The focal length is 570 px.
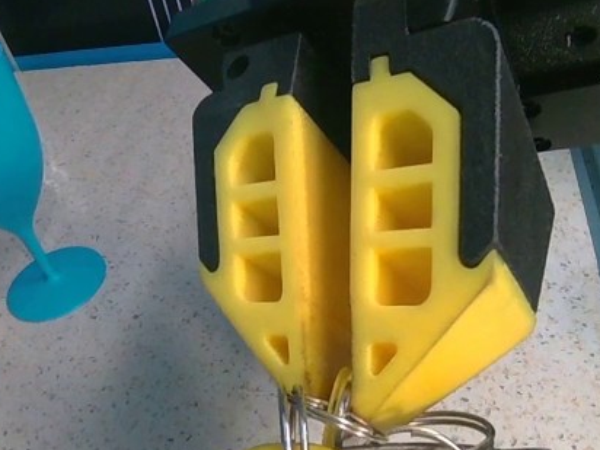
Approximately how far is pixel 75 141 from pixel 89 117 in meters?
0.048

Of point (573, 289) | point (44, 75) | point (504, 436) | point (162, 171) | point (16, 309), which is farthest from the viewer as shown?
point (44, 75)

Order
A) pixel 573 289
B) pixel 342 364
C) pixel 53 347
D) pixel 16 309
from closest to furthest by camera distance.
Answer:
pixel 342 364 → pixel 573 289 → pixel 53 347 → pixel 16 309

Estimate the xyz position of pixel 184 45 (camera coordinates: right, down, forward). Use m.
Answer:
(-0.027, -0.042, 0.135)

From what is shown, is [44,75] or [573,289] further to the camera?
[44,75]

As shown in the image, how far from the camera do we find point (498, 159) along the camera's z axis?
8.9 cm

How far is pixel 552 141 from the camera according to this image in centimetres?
14.4

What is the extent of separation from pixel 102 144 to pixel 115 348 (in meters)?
0.263

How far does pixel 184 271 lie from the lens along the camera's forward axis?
15.68 inches

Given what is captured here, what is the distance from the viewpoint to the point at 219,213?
11.7 centimetres

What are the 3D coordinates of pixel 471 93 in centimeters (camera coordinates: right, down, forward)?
(2.7, -2.1, 9.2)

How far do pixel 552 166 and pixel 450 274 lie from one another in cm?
37.0

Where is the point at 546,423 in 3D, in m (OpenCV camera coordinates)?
(0.121, 0.097, 0.274)

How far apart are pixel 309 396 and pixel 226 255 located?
0.033 meters

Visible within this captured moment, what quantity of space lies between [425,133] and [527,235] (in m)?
0.027

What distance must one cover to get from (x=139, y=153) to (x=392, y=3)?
0.458 metres

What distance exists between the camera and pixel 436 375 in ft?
0.322

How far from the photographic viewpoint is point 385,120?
100 millimetres

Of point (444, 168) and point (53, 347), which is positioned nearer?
point (444, 168)

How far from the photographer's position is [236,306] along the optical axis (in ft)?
0.370

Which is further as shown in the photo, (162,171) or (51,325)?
(162,171)

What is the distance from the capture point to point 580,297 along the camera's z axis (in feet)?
1.077

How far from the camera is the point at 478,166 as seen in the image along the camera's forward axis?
0.090 metres
